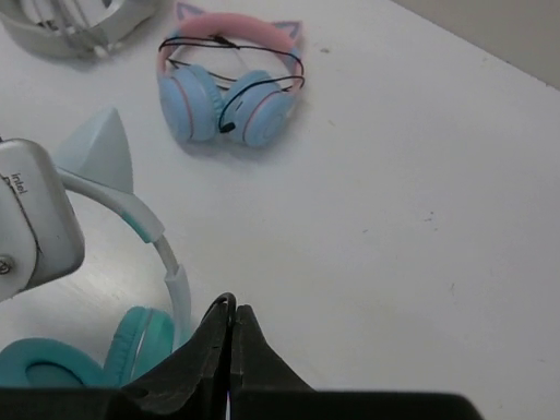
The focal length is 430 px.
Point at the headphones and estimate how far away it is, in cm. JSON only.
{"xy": [253, 111], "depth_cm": 46.1}
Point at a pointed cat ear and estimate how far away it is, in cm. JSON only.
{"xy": [292, 27], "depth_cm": 56.7}
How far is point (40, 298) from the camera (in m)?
0.445
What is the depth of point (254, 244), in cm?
48.3
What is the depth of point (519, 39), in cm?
56.9
